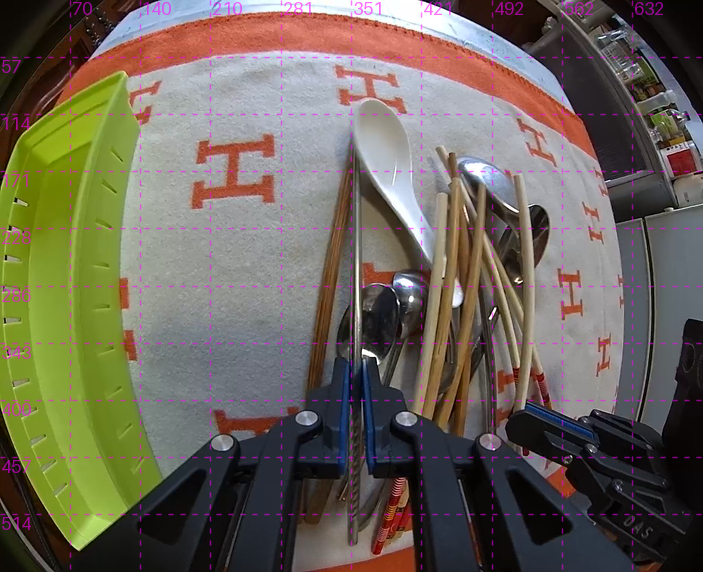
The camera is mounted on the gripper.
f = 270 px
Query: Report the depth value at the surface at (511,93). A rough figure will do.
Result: It's roughly 7 inches from the lens.
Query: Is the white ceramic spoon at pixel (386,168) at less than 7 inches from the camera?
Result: yes
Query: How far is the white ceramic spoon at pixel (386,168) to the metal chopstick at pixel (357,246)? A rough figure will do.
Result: 2 inches or so.
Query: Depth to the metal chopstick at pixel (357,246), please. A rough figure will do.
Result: Maybe 5 inches.
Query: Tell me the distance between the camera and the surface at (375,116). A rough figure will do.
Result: 5 inches from the camera.
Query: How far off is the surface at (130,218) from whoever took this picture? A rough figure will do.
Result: I'd estimate 4 inches.
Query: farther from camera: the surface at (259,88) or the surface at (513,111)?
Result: The surface at (513,111), it's more distant.
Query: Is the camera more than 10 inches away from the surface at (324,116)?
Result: no
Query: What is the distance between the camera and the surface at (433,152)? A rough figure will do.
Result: Around 6 inches.
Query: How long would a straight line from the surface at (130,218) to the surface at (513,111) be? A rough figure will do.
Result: Approximately 13 inches.
